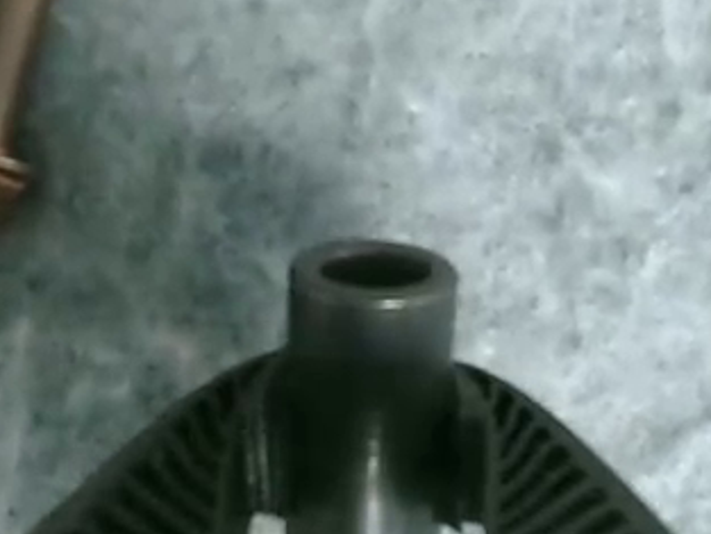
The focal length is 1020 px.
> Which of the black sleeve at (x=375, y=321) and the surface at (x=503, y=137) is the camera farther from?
surface at (x=503, y=137)
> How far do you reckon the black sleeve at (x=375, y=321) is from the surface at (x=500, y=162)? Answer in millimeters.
56
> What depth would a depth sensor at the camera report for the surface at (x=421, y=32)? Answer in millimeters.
153
